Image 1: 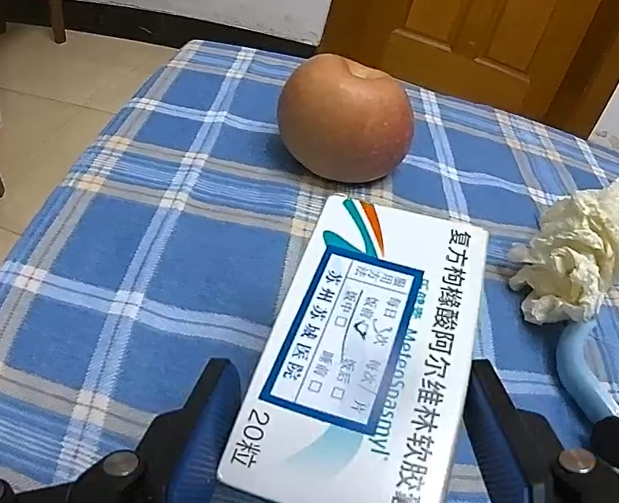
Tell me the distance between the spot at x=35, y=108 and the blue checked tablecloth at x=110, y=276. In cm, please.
133.0cm.
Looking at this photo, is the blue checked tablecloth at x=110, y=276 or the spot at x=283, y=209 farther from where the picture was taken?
The spot at x=283, y=209.
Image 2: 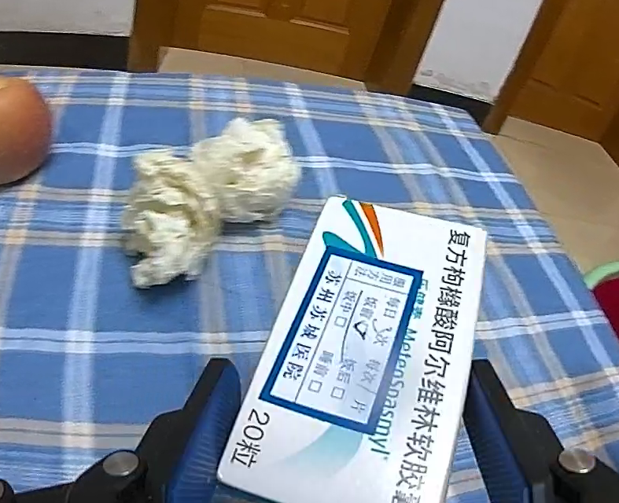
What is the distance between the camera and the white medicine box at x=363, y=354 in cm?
11.0cm.
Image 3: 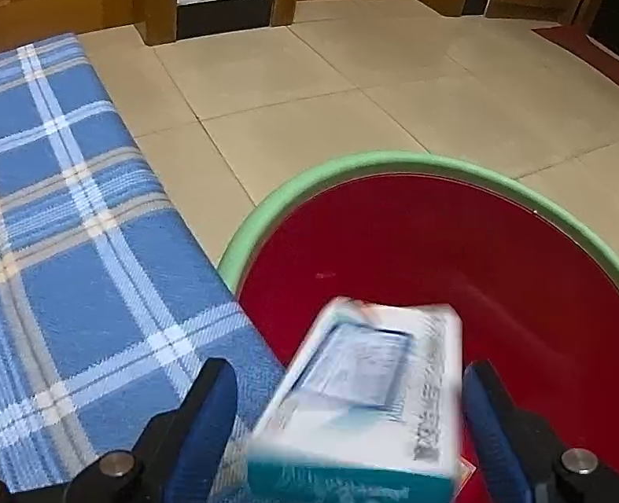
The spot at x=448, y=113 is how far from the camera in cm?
136.3cm.
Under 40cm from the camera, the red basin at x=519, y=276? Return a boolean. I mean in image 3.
True
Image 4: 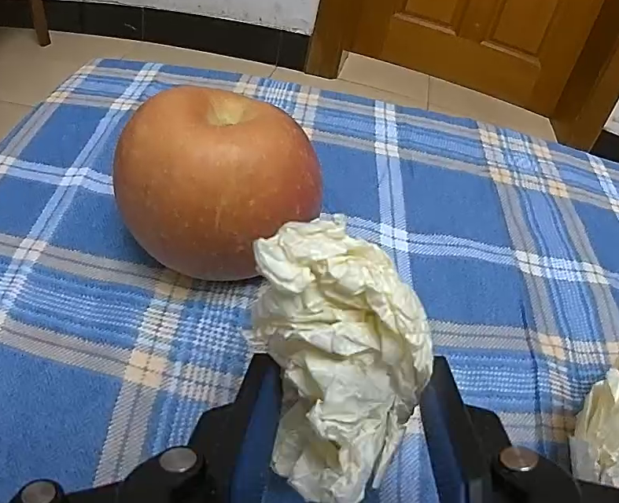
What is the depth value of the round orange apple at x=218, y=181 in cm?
14.5cm.
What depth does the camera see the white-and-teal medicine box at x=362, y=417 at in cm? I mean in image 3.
10.4cm.
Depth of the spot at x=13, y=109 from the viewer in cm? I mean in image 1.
120.0cm.
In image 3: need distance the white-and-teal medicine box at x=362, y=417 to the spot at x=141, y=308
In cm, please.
10.2cm.
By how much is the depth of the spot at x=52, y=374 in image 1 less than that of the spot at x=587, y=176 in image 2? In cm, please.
163.1cm.
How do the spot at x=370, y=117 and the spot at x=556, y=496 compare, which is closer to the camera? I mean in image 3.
The spot at x=556, y=496.
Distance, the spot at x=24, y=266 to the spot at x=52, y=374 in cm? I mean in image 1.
5.7cm.
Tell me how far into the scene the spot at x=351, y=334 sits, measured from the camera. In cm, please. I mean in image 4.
9.9cm.
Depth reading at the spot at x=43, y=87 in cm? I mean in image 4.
126.7cm.
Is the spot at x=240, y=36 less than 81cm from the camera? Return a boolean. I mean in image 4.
False
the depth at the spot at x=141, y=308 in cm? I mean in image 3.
17.2cm.
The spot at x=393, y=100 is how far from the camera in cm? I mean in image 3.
136.3cm.
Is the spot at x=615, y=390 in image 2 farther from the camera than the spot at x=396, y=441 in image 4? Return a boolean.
True
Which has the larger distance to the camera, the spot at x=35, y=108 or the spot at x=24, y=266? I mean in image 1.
The spot at x=35, y=108.
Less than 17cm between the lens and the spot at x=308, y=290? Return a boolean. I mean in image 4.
True
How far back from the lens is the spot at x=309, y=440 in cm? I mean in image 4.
11.2cm.
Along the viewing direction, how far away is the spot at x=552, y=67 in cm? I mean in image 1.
152.7cm.
